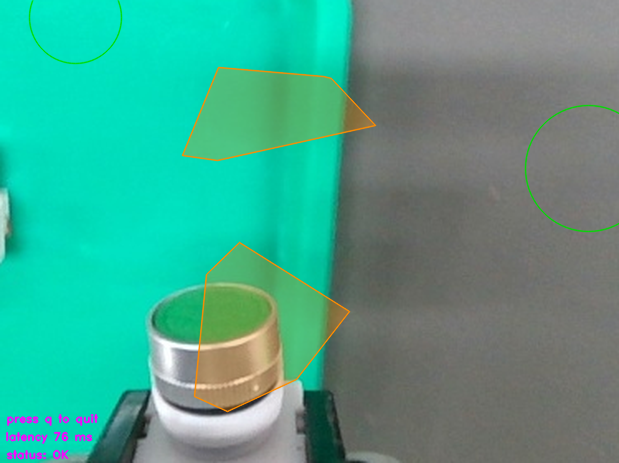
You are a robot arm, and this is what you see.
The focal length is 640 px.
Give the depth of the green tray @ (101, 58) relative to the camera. Approximately 30.4 cm
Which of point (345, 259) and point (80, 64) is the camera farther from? Point (345, 259)
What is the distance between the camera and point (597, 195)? Approximately 34.7 cm
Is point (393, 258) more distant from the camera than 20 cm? Yes
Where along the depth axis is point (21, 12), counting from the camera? Approximately 29.3 cm
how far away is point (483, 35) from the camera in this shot Approximately 31.0 cm
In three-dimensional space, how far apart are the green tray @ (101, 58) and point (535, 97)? Approximately 21.6 cm
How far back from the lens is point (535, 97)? Approximately 32.4 cm
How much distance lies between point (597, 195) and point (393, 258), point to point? Approximately 11.2 cm
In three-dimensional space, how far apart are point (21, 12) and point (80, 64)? Approximately 3.5 cm
